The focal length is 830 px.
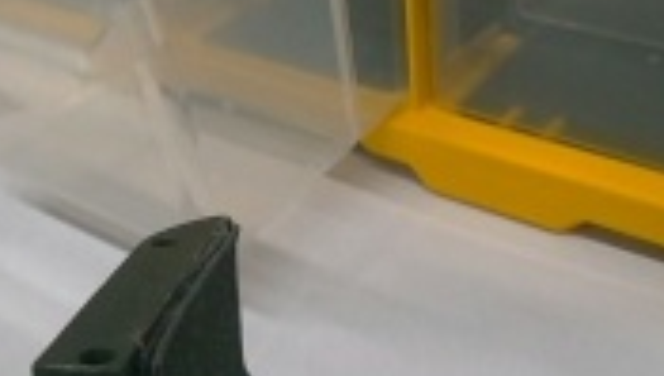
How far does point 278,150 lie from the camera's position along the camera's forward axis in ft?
0.780

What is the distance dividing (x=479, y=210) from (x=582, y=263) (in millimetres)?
41

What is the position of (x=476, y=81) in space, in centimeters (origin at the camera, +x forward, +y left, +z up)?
(26.6, -4.7, 3.4)

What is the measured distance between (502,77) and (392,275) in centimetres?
7.1

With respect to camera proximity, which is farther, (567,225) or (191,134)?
(567,225)

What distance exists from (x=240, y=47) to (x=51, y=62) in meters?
0.048

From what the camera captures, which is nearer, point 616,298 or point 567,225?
point 616,298

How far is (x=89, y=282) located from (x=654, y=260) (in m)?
0.178

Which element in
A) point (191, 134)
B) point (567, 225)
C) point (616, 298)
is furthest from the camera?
point (567, 225)

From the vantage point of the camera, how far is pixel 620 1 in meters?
0.220

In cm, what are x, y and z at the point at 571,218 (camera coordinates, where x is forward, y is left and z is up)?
(25.2, -7.5, -0.9)

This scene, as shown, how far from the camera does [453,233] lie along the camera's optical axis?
0.267m

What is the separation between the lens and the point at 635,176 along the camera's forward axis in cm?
23.9

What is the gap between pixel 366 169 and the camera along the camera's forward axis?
0.987 feet

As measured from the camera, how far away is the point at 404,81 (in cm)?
27.6

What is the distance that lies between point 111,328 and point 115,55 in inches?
4.64

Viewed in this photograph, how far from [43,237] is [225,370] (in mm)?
206

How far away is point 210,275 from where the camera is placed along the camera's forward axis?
0.311 feet

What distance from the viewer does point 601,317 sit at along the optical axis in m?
0.229

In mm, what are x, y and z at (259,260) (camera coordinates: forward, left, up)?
(267, 22, -23)

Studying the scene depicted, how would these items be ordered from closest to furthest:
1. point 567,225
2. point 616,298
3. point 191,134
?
1. point 191,134
2. point 616,298
3. point 567,225

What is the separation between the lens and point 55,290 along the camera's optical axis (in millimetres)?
267

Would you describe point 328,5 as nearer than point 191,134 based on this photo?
No
